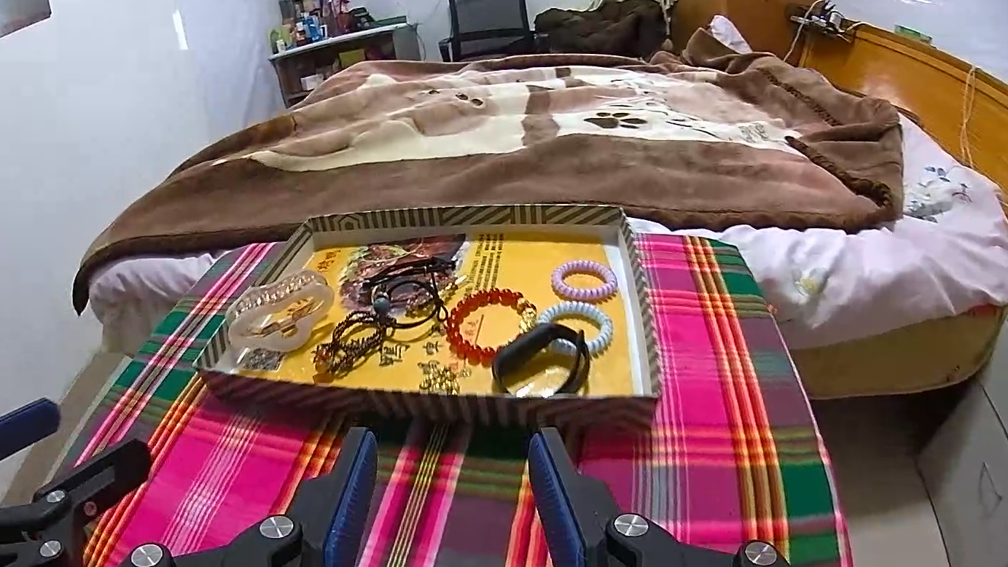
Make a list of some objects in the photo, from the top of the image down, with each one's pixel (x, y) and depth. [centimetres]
- brown blanket: [713, 137]; 75.6 cm
- purple coil hair tie: [609, 288]; 34.1 cm
- blue coil hair tie: [597, 345]; 29.6 cm
- red bead bracelet: [467, 350]; 31.4 cm
- black fitness band: [520, 351]; 28.8 cm
- dark bead bracelet: [338, 356]; 33.5 cm
- shallow cardboard tray: [216, 364]; 33.0 cm

